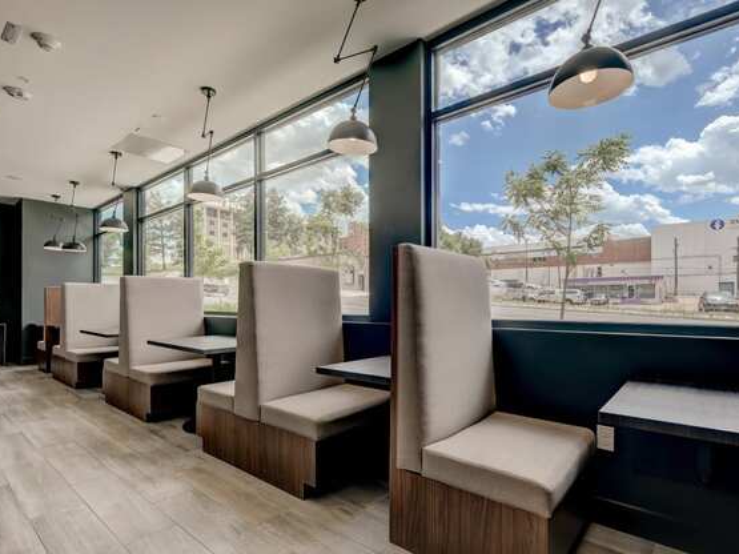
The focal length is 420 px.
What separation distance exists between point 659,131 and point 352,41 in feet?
7.33

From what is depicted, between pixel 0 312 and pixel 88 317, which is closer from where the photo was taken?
pixel 88 317

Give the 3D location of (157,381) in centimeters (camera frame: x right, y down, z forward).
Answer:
(-192, 95, 387)

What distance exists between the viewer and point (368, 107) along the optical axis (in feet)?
12.3

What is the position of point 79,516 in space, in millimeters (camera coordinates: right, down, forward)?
(-1483, 1222, 2179)

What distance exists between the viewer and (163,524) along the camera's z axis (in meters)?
2.10

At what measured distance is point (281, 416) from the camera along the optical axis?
97.2 inches

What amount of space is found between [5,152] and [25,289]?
10.9ft

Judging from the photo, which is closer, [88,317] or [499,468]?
[499,468]

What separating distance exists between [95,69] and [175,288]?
208 centimetres

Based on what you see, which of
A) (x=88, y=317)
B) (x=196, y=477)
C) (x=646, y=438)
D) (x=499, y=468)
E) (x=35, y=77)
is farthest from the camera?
(x=88, y=317)

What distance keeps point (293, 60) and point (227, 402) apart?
2.78 metres

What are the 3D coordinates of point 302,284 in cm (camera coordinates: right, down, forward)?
(-46, 5, 294)

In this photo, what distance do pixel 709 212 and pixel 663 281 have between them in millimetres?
413

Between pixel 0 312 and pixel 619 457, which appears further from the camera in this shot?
pixel 0 312

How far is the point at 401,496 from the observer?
74.8 inches

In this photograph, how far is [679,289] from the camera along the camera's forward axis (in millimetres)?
2287

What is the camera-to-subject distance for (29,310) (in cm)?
788

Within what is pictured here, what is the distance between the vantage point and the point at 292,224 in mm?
4668

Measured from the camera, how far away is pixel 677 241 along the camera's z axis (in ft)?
7.59

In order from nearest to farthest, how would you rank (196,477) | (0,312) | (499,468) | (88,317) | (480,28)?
1. (499,468)
2. (196,477)
3. (480,28)
4. (88,317)
5. (0,312)

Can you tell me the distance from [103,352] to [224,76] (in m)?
3.76

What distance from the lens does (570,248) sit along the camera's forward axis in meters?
2.68
